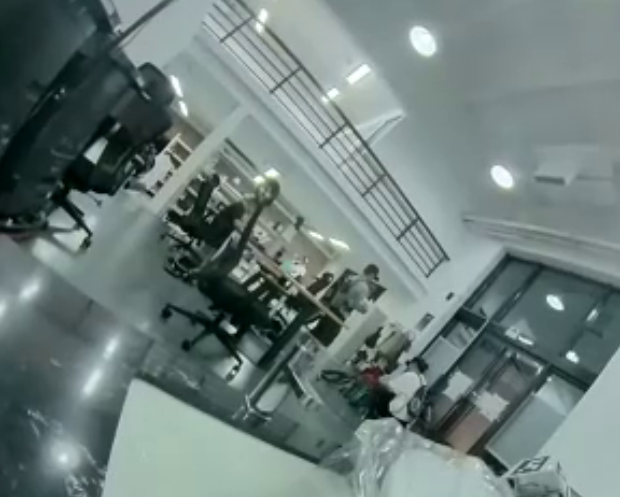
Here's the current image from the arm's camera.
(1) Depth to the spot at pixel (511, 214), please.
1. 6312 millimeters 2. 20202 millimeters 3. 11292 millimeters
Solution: 1
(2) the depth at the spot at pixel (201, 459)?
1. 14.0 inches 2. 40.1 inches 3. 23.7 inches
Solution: 1
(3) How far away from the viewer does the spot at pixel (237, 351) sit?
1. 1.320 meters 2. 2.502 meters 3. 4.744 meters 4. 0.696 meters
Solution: 2
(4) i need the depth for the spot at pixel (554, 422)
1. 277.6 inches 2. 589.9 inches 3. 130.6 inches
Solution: 3
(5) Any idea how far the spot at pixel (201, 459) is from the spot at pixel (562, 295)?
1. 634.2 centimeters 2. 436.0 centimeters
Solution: 1
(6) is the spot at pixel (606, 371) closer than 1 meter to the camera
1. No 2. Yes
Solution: 1
